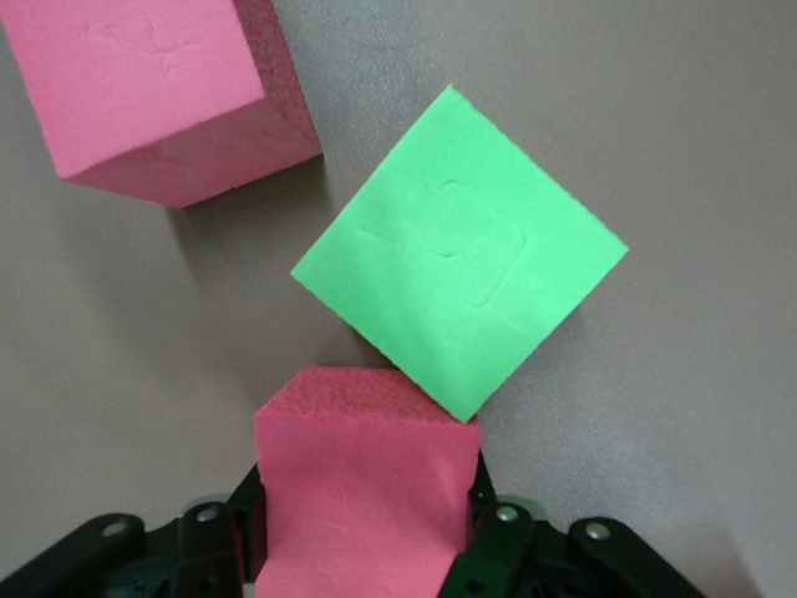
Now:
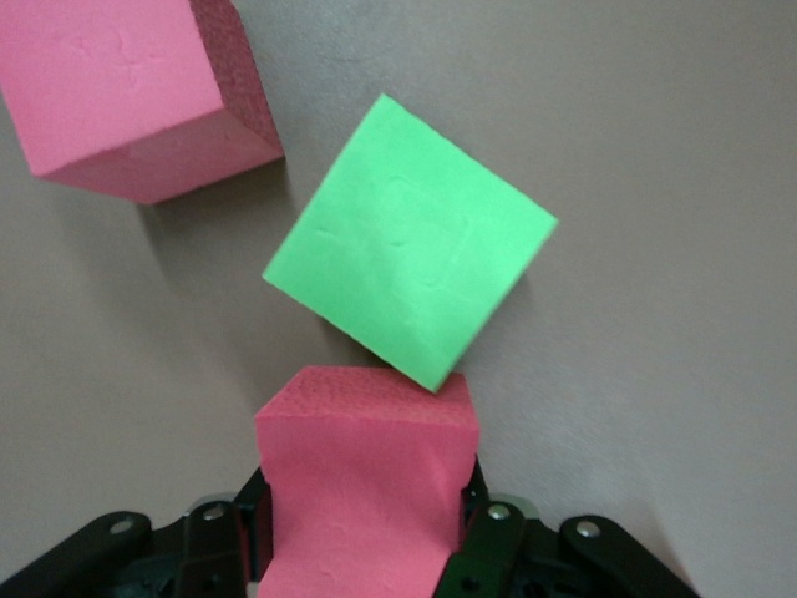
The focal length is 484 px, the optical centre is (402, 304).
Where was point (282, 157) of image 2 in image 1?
[319, 155]
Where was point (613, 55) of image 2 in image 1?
[682, 34]
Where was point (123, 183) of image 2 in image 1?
[154, 185]
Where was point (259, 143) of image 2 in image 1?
[298, 139]
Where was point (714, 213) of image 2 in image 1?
out of view
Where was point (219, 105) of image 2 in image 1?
[260, 95]
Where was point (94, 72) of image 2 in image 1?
[123, 63]
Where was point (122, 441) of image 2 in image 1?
[153, 459]
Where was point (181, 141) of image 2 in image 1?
[216, 137]
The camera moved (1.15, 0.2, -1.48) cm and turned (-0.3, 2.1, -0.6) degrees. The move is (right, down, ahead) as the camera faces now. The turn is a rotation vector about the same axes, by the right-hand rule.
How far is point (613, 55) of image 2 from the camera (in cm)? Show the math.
In image 1: (682, 34)
Lens distortion: small
Corrected for the turn = (682, 34) rotated by (0.3, -2.1, 0.6) degrees = (662, 39)
Parallax in x = 662 - 613 = 49 px
Pixels from centre = 662 - 402 = 260 px
Depth = (focal length * move right - pixels from centre * move ahead) / parallax = (484 * 1.15 - 260 * (-1.48)) / 49 = (556.6 - (-384.8)) / 49 = 941.4 / 49 = 19.2 cm
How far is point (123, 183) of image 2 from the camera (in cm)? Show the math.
In image 1: (154, 185)
Lens distortion: small
Corrected for the turn = (154, 185) rotated by (0.3, -2.1, 0.6) degrees = (132, 177)
Parallax in x = 132 - 123 = 9 px, too small to triangulate
Estimated depth ≈ 16.3 cm
